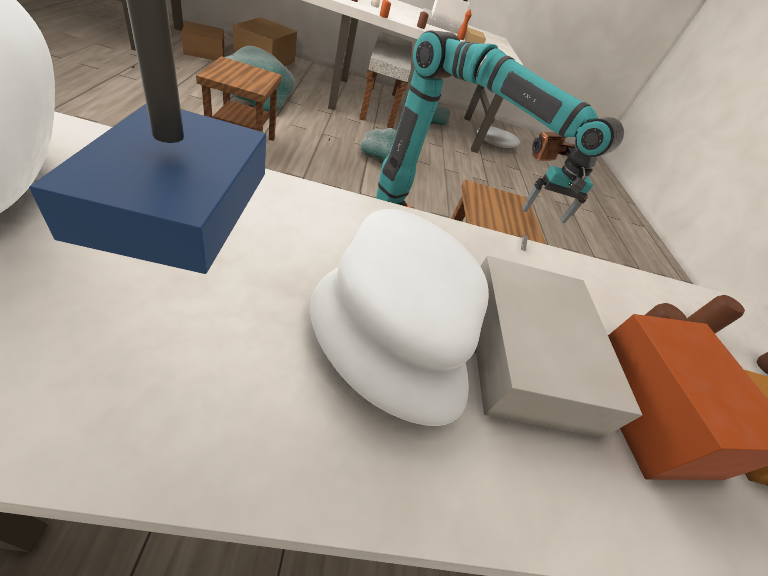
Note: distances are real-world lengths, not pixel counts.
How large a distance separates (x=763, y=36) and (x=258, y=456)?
474.9cm

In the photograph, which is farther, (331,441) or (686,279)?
(686,279)

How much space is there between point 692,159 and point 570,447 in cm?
393.7

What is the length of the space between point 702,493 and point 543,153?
2.809ft

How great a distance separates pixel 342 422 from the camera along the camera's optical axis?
2.247 feet

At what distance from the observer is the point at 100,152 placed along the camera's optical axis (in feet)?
1.178

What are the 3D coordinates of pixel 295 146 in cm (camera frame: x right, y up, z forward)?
(-70.7, 113.0, 295.8)

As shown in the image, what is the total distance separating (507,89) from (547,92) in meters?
0.108

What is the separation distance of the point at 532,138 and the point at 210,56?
3.662 meters

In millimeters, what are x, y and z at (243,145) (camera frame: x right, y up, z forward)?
(-164, 166, 432)

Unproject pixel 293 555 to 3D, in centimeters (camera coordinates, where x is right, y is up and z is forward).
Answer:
(-29.8, -88.0, 121.8)

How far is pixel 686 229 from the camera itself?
3.328m

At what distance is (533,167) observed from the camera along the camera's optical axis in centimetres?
394.0

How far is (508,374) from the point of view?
2.342ft

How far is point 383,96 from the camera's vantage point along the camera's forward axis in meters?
4.186

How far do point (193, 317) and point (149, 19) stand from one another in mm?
569

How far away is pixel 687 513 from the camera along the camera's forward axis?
74.4 centimetres

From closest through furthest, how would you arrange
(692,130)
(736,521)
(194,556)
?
(736,521), (194,556), (692,130)

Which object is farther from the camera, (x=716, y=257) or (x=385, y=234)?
(x=716, y=257)

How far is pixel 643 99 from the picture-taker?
4246mm

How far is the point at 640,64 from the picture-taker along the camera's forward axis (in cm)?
412.8

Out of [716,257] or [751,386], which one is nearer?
[751,386]

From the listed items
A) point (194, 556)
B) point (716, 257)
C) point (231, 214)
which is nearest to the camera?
point (231, 214)
